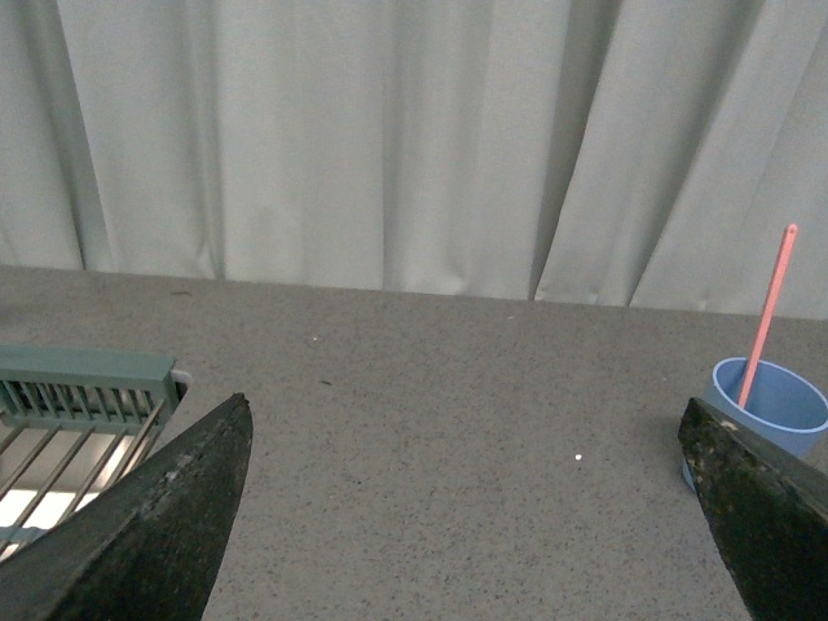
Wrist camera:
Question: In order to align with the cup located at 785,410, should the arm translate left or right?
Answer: Right, judging by the image.

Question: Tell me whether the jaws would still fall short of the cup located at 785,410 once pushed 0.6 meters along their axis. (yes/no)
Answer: no

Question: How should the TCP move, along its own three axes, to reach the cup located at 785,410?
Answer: It's 0.292 meters right, 0.204 meters down and 0.241 meters forward.

